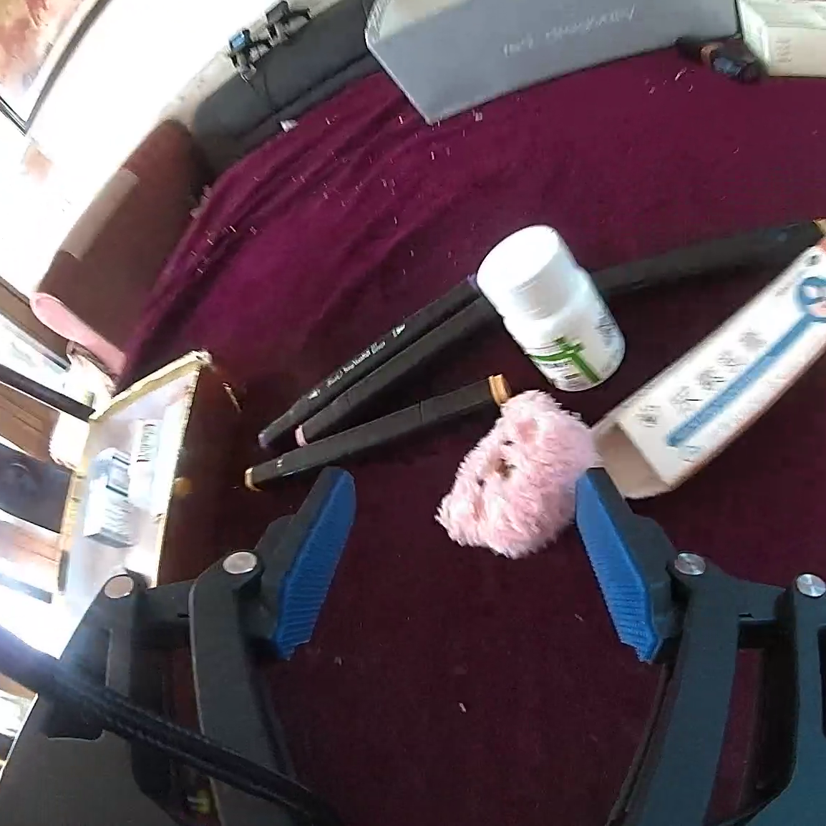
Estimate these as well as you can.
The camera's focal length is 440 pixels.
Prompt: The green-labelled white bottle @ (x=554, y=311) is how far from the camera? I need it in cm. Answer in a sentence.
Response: The estimated depth of the green-labelled white bottle @ (x=554, y=311) from the camera is 13 centimetres.

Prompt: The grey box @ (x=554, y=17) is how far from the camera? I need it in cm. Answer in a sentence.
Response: The estimated depth of the grey box @ (x=554, y=17) from the camera is 24 centimetres.

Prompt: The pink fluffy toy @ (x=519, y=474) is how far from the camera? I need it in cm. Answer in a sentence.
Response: The estimated depth of the pink fluffy toy @ (x=519, y=474) from the camera is 12 centimetres.

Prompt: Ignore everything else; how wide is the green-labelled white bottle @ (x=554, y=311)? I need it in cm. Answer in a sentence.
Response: A grasp on the green-labelled white bottle @ (x=554, y=311) requires a jaw opening of about 3 centimetres.

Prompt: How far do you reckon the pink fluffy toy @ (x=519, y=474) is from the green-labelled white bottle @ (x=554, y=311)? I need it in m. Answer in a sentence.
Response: The green-labelled white bottle @ (x=554, y=311) lies at a distance from the pink fluffy toy @ (x=519, y=474) of about 0.05 metres.

